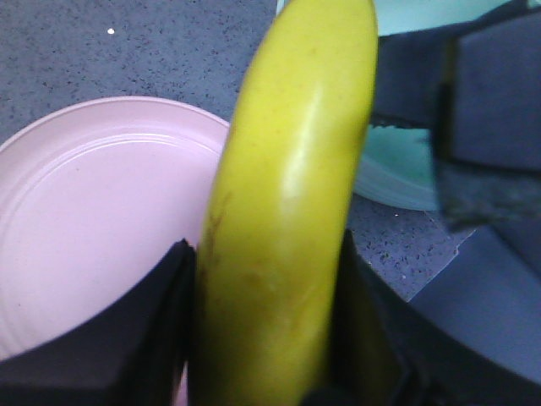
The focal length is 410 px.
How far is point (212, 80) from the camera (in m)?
0.325
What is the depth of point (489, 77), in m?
0.058
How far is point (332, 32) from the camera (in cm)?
10.2
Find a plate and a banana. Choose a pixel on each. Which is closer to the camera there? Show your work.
Plate: at (106, 181), depth ~ 27.3 cm
Banana: at (275, 224), depth ~ 9.4 cm
Comparison: 9.4 < 27.3
Answer: banana
